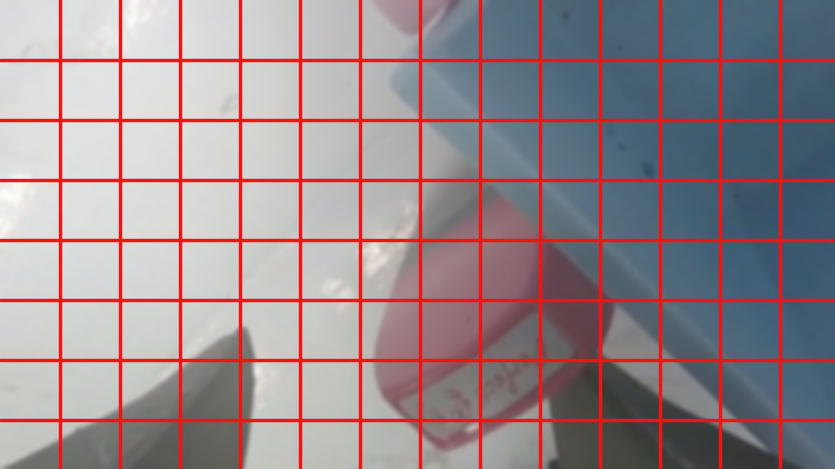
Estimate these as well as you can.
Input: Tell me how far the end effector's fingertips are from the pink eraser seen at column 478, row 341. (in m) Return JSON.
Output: {"value_m": 0.037}
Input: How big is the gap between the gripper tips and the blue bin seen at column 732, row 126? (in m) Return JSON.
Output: {"value_m": 0.076}
